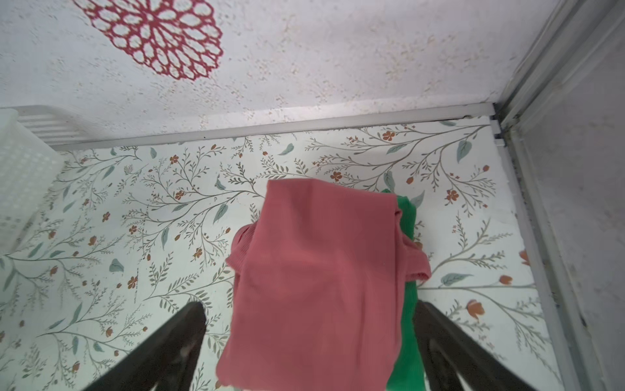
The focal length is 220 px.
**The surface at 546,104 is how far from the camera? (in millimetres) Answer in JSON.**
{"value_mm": 272}

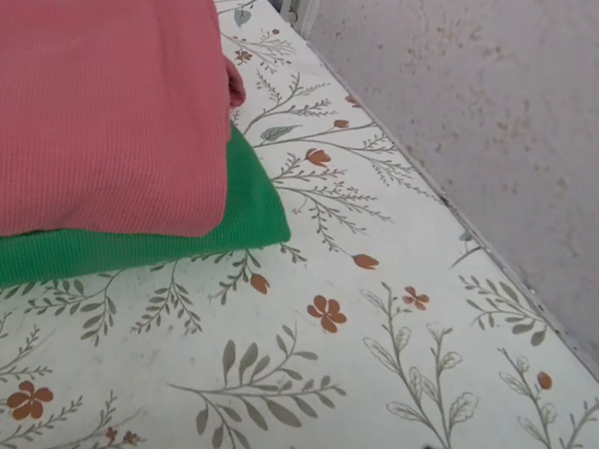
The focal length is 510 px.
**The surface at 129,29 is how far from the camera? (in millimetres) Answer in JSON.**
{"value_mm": 194}

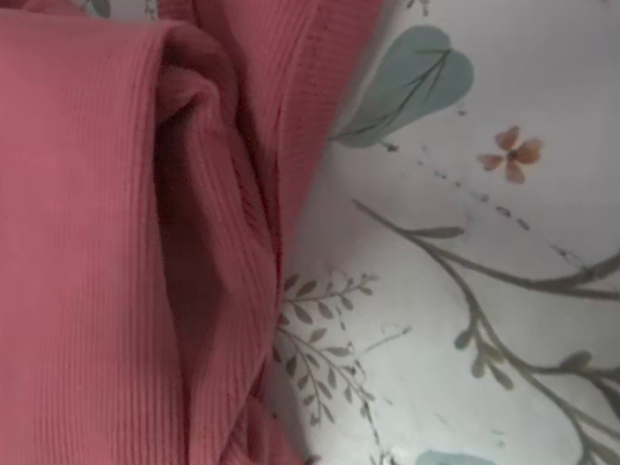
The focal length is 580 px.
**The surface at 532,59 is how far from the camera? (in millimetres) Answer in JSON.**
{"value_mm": 123}

